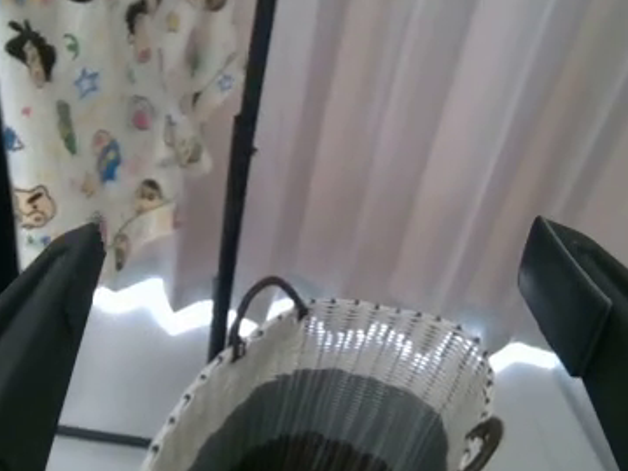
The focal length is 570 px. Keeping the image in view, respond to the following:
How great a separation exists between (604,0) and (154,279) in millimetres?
1149

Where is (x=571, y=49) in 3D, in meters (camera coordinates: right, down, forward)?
(0.477, -0.345, 1.087)

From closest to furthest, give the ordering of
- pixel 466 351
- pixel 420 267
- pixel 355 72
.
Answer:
pixel 466 351
pixel 355 72
pixel 420 267

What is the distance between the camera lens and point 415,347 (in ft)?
2.893

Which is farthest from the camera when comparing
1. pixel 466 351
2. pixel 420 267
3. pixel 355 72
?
pixel 420 267

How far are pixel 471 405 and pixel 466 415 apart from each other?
19 millimetres

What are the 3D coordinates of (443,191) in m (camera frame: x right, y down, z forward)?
(0.287, -0.098, 1.288)

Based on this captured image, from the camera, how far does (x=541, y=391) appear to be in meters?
1.426

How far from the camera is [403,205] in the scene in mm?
1319

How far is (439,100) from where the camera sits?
1.158 m

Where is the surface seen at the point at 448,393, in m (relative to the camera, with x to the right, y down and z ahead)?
(0.207, 0.244, 0.882)

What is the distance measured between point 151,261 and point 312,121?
1.840 feet

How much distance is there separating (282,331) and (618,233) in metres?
0.890

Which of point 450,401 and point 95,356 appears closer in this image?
point 450,401

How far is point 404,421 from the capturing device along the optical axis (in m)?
0.940

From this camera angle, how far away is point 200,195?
1301mm

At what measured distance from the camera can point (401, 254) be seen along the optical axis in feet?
4.609

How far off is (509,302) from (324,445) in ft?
2.207

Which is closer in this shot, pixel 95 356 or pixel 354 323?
pixel 354 323

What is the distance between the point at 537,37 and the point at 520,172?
28.9 centimetres

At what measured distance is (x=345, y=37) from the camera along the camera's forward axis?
3.538 feet

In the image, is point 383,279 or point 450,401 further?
point 383,279

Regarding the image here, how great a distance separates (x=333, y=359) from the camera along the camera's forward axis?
36.34 inches
